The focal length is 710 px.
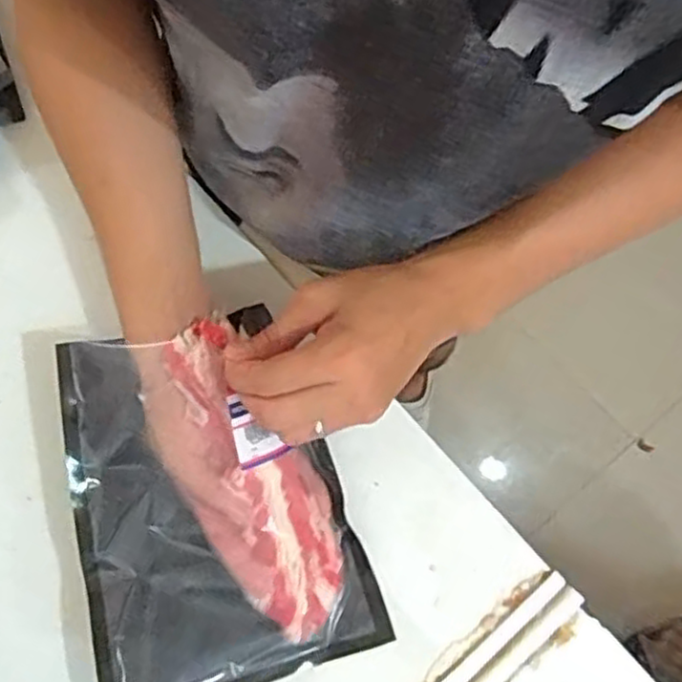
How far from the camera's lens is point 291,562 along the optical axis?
47.2cm

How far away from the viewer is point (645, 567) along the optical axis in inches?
63.45

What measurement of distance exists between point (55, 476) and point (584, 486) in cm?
141.8

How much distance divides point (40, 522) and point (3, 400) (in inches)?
3.63

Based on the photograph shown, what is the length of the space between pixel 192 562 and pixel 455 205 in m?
0.275

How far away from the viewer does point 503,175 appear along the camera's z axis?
1.179 feet

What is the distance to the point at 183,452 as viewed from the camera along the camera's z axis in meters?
0.442

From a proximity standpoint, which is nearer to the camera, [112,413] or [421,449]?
[112,413]

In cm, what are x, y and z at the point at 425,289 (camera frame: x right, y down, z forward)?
(4.4, -3.1, 42.5)

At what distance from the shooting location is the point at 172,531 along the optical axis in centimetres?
45.6

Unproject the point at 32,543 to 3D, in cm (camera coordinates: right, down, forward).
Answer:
(-22.2, 14.4, 48.5)

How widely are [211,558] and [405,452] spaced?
0.158 m

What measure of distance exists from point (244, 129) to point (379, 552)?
301 millimetres

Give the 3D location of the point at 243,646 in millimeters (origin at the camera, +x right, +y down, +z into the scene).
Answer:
(-68, 197, 468)

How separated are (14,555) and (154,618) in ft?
0.384

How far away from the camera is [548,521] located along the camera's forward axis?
1665 mm

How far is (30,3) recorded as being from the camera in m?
0.397

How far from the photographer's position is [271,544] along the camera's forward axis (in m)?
0.467

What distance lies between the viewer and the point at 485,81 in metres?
0.290

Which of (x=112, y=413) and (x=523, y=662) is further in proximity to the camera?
(x=523, y=662)
